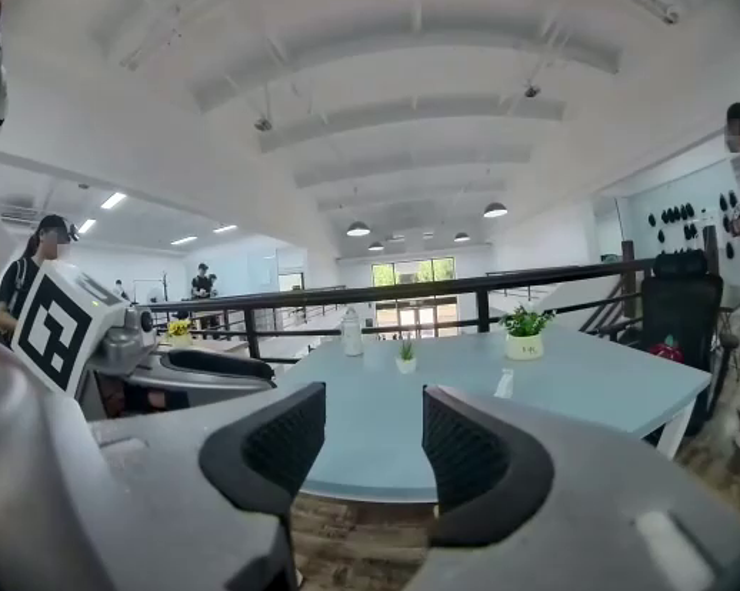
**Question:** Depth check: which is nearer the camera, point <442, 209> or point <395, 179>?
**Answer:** Point <395, 179>

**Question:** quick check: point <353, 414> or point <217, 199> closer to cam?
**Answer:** Point <353, 414>

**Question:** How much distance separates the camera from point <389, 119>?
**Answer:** ~2.76 m

